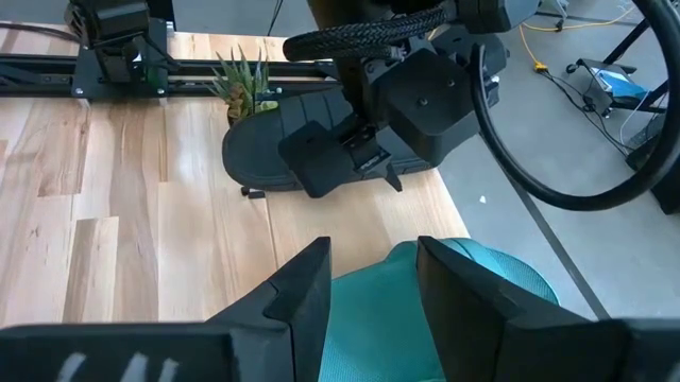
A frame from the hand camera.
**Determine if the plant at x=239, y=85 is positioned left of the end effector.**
Yes.

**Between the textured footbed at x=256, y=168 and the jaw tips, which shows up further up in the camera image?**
The textured footbed at x=256, y=168.

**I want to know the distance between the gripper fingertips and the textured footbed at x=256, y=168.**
Roughly 8.8 in.

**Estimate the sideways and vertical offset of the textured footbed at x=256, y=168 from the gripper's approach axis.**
Left 3.6 in; down 1.3 in.

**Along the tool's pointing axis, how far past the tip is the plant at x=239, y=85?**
Roughly 15.4 in.

